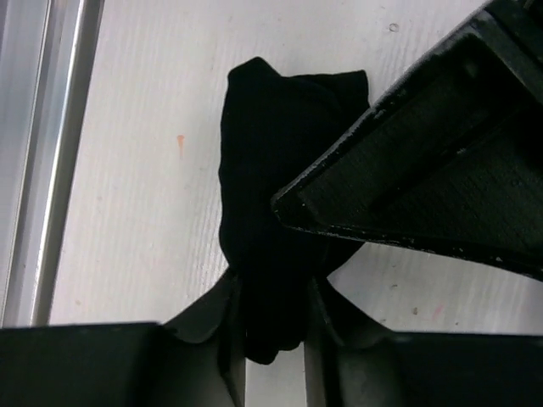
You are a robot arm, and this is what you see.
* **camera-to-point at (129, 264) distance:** 176 millimetres
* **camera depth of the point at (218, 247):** 170 millimetres
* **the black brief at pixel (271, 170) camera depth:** 122 millimetres
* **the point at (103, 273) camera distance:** 178 millimetres
